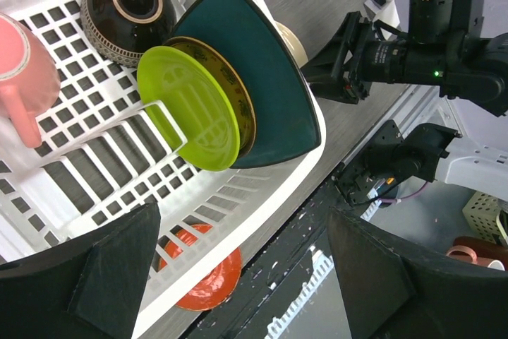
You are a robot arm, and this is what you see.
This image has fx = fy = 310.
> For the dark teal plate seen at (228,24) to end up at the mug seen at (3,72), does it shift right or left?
Left
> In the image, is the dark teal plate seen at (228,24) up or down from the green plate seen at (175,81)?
Up
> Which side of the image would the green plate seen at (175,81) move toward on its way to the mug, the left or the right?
Left
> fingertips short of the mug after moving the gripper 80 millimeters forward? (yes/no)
Yes
